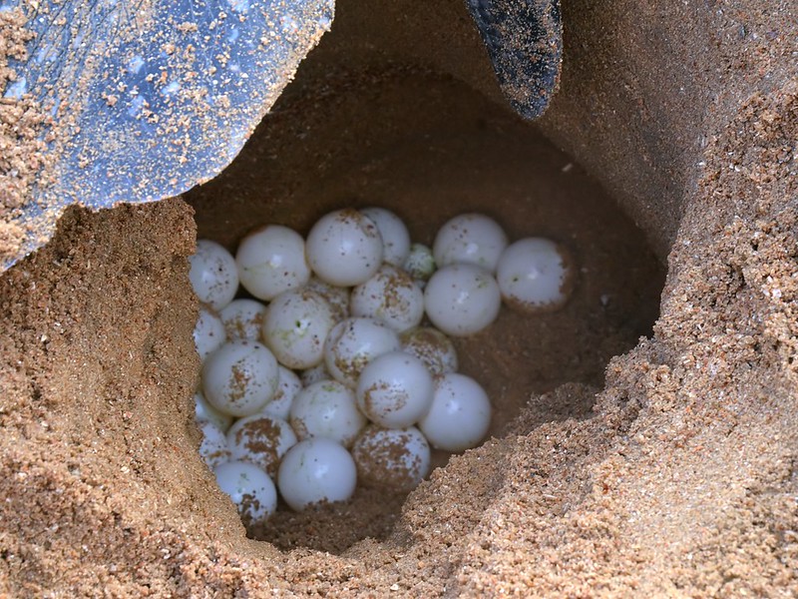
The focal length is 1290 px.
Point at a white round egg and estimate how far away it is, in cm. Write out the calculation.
Location: (536, 275)
Edge pixels: (496, 273), (574, 278)
Apparent span = √((574 - 496)² + (278 - 273)²) = 78 px
Physical span ≈ 5.5 cm
Distance = focal length × physical span / apparent span = 1290 × 5.5 / 78 = 91.0 cm
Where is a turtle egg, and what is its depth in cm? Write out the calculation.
Location: (357, 347)
Edge pixels: (327, 366), (388, 326)
Apparent span = √((388 - 327)² + (366 - 326)²) = 73 px
Physical span ≈ 4.9 cm
Distance = focal length × physical span / apparent span = 1290 × 4.9 / 73 = 86.6 cm
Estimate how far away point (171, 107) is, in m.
0.62
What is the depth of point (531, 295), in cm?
90.3
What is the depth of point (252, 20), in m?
0.62
